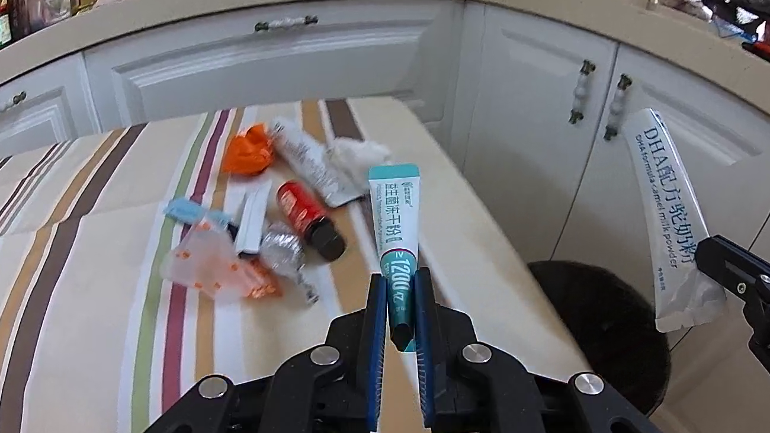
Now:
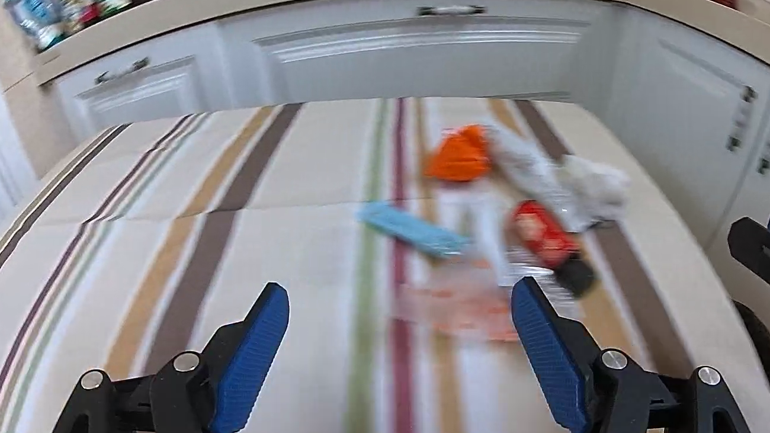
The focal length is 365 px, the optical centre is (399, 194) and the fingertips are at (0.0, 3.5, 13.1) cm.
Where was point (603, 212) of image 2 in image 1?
[368, 185]
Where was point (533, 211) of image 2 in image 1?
[290, 189]
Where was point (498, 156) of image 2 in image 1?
[282, 148]
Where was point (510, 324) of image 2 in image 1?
[255, 283]
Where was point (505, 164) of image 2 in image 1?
[288, 155]
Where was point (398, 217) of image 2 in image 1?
[189, 208]
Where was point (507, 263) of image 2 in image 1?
[264, 235]
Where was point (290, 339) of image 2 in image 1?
[103, 308]
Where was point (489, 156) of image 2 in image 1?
[274, 149]
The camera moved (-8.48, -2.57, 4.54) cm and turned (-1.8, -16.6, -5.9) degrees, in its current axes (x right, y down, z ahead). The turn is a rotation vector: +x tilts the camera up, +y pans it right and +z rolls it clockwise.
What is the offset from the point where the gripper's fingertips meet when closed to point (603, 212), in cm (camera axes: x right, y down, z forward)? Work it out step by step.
In image 1: (368, 185)
Lens distortion: too large to triangulate
Estimated depth ≈ 22.7 cm
Right of the camera ≈ 14.4 cm
Down from the camera ≈ 1.3 cm
Offset = (right, down, depth) - fingertips = (14.4, 1.3, 22.7) - (0.0, 3.5, 13.1) = (14.4, -2.2, 9.6) cm
If I closed now, would that point be between the fingertips? no
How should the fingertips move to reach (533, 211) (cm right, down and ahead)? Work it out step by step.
In image 1: (290, 189)
Lens distortion: too large to triangulate
Estimated depth ≈ 22.0 cm
Right of the camera ≈ 8.5 cm
Down from the camera ≈ 1.1 cm
Offset = (right, down, depth) - fingertips = (8.5, 1.1, 22.0) - (0.0, 3.5, 13.1) = (8.5, -2.4, 8.9) cm
If I closed now, would that point be between the fingertips? no
